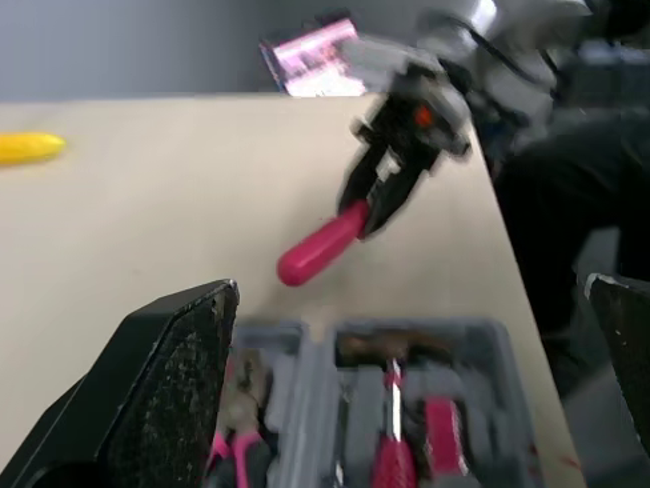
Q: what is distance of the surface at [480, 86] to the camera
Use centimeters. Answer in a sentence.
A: In camera coordinates, the surface at [480, 86] has a depth of 36.0 centimeters.
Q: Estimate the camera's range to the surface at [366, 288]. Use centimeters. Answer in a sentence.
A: From the lens, the surface at [366, 288] is about 39.2 centimeters away.
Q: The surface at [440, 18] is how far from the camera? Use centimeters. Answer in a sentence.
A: From where the picture was taken, the surface at [440, 18] is about 34.7 centimeters away.
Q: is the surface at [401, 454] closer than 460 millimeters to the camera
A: Yes.
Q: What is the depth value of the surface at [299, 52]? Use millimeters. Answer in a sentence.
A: Measured from the camera, the surface at [299, 52] is 1002 millimeters away.
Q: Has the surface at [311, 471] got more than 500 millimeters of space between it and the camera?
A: No.
